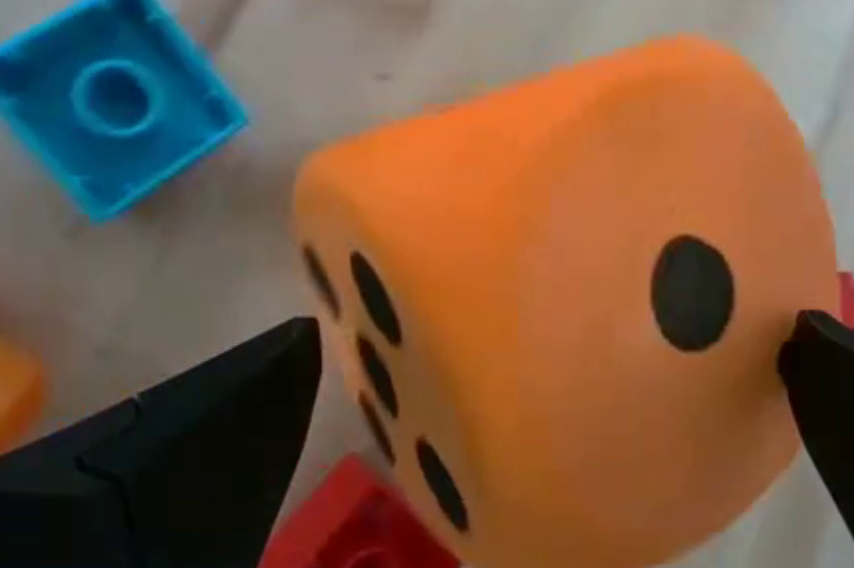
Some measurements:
Operator: Does a tool sliding straight from the die located at [569, 239] to the blue block located at [100, 84] move toward the image's right edge?
Robot: No.
Operator: If we want the blue block located at [100, 84] and the die located at [569, 239] less likely to touch, which way should the blue block located at [100, 84] be nudged sideways in the picture, left or right?
Robot: Left.
Operator: If your eyes travel down the frame, which of the blue block located at [100, 84] or the die located at [569, 239] is the final one they meet?
Robot: The die.
